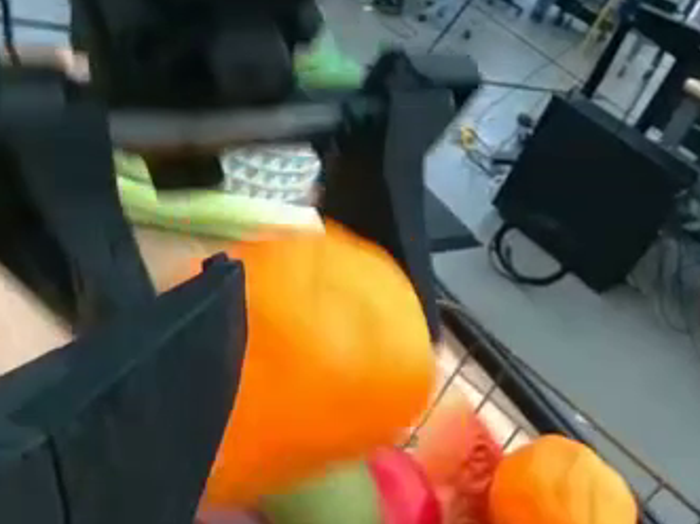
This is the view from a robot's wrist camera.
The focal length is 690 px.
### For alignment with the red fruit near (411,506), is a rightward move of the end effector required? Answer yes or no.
no

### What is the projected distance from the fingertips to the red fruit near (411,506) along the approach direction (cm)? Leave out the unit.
16.9

